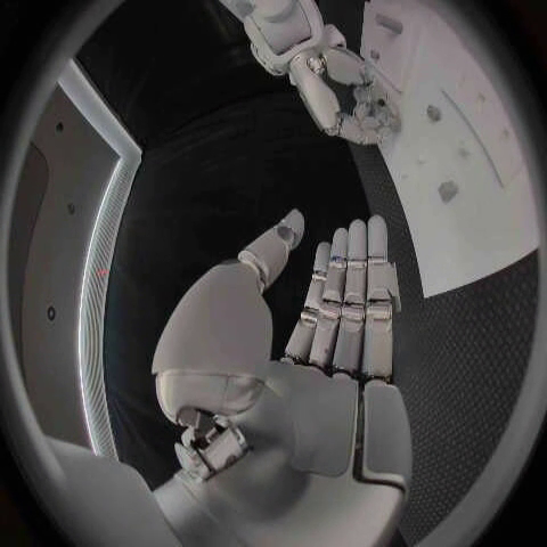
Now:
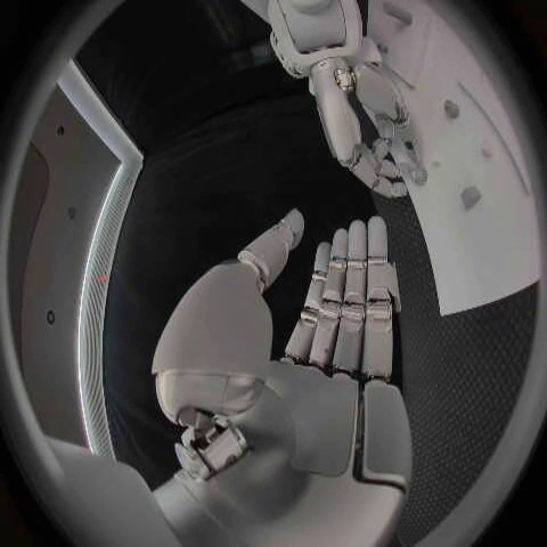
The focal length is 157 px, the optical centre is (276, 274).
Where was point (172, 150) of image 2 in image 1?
[171, 145]
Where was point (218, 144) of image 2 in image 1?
[217, 139]
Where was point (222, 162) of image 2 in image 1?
[221, 157]
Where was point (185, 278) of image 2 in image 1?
[185, 271]
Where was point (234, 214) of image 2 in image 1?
[233, 208]
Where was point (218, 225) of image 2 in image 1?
[217, 218]
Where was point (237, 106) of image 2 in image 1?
[236, 101]
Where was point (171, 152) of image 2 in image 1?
[170, 146]
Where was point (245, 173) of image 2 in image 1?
[244, 168]
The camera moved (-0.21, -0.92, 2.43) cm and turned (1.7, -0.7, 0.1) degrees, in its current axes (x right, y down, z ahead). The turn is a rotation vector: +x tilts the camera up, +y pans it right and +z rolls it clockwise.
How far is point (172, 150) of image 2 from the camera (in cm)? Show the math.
Match in image 1: (171, 145)
Lens distortion: too large to triangulate
Estimated depth ≈ 117.9 cm
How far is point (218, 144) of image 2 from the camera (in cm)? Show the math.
Match in image 1: (217, 139)
Lens distortion: too large to triangulate
Estimated depth ≈ 100.5 cm
